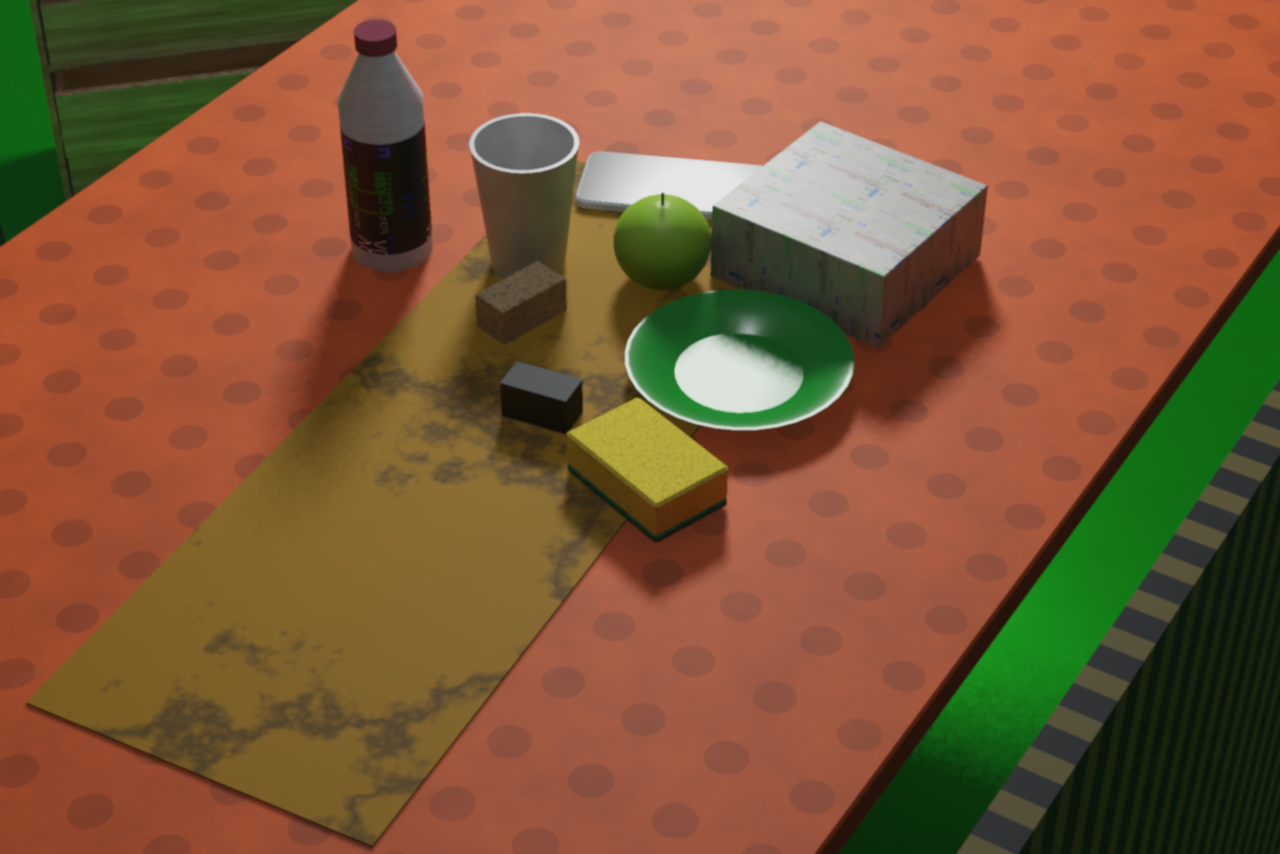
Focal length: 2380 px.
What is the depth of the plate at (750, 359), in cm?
166.0
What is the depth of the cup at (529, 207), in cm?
173.7
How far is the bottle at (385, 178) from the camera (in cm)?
181.3
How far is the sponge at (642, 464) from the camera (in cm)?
161.3
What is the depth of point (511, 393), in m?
1.618
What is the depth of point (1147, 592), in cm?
103.1
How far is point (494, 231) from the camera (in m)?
1.729
